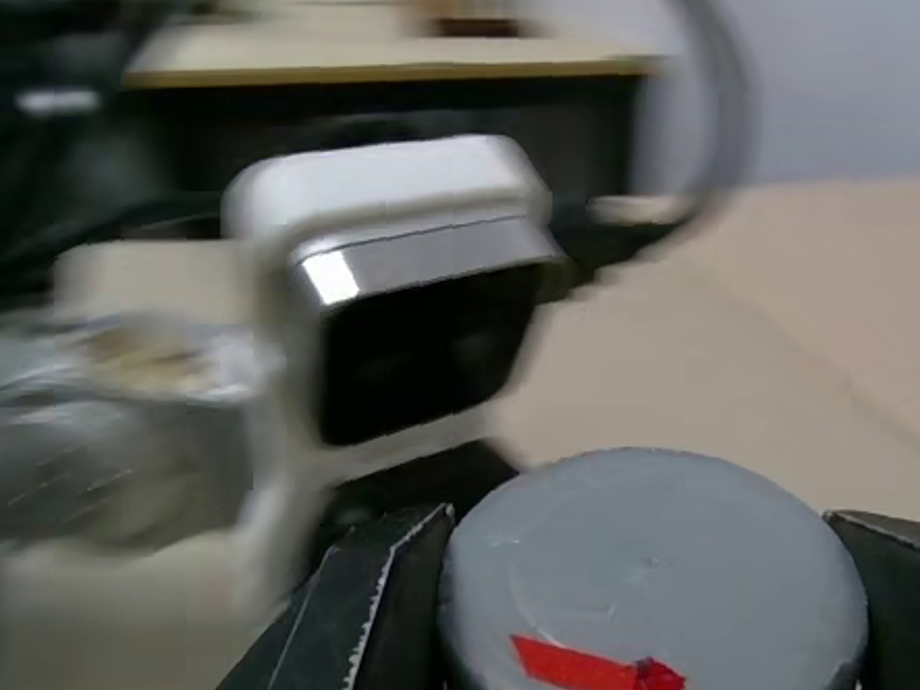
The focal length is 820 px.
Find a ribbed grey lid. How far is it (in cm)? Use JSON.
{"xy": [675, 560], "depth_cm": 9.1}
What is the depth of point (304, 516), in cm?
15.1
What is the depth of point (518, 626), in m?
0.08
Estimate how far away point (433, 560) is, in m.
0.09
